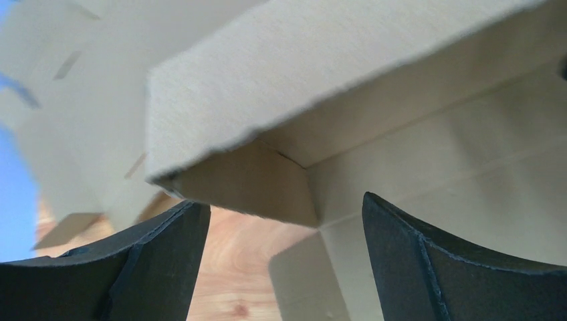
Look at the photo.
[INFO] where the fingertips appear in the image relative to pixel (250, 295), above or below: above
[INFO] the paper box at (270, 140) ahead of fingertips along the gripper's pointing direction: 77 millimetres
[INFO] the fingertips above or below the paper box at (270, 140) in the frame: below
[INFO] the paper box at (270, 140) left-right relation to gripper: left
